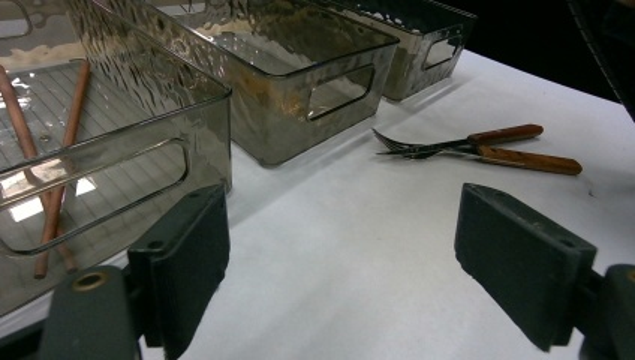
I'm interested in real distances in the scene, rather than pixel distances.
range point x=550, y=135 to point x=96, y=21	46.4 cm
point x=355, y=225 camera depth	22.4 cm
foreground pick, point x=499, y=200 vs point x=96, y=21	point x=499, y=200
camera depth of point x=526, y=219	7.8 cm
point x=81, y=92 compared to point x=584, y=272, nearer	point x=584, y=272
